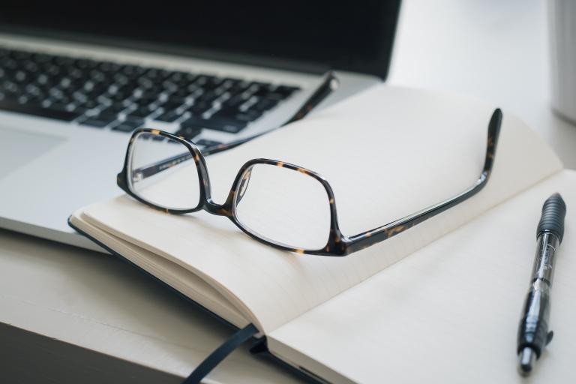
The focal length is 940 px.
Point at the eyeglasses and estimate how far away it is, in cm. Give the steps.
Position in the image: (264, 193)
Edge pixels: (120, 178), (480, 190)
Apparent size = sqrt((480 - 120)^2 + (190 - 178)^2) = 360 px
Real size ≈ 18.3 cm
Depth = focal length * real size / apparent size = 940 * 18.3 / 360 = 47.8 cm
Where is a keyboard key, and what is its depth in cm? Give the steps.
Position in the image: (216, 124)
Edge pixels: (182, 121), (245, 126)
Apparent size = sqrt((245 - 182)^2 + (126 - 121)^2) = 63 px
Real size ≈ 4.2 cm
Depth = focal length * real size / apparent size = 940 * 4.2 / 63 = 62.7 cm
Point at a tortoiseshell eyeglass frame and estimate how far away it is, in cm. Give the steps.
Position in the image: (336, 235)
Edge pixels: (120, 187), (480, 190)
Apparent size = sqrt((480 - 120)^2 + (190 - 187)^2) = 360 px
Real size ≈ 17.7 cm
Depth = focal length * real size / apparent size = 940 * 17.7 / 360 = 46.2 cm
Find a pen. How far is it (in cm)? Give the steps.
Position in the image: (541, 285)
Edge pixels: (524, 375), (556, 193)
Apparent size = sqrt((556 - 524)^2 + (375 - 193)^2) = 185 px
Real size ≈ 8.4 cm
Depth = focal length * real size / apparent size = 940 * 8.4 / 185 = 42.7 cm
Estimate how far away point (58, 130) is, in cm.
63.4
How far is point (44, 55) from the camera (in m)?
0.780
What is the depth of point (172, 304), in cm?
46.6
